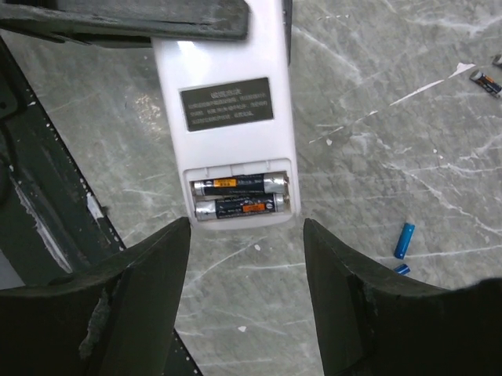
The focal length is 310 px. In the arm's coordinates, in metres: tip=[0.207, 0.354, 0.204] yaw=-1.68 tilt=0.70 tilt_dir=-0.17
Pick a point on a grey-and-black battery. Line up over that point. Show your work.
Grey-and-black battery: pixel (271, 203)
Spot straight below the gripper: (245, 224)
Error right in the image ≈ 0.012 m
Error up in the image ≈ 0.011 m
Image right, in the arm's axes = (cos(yaw), sin(yaw)) = (cos(-1.68), sin(-1.68)) = (-0.109, -0.994)
Image up, in the arm's axes = (-sin(yaw), cos(yaw)) = (0.994, -0.109)
Move = error right × image right + error up × image up = 0.012 × (-0.109, -0.994) + 0.011 × (0.994, -0.109) = (0.010, -0.013) m
Target = tip + move = (0.207, 0.354) + (0.010, -0.013) = (0.217, 0.341) m
Distance to move = √(0.010² + (-0.013)²) = 0.016 m
Lined up to begin with (within 0.02 m)? 0.016 < 0.02, so yes
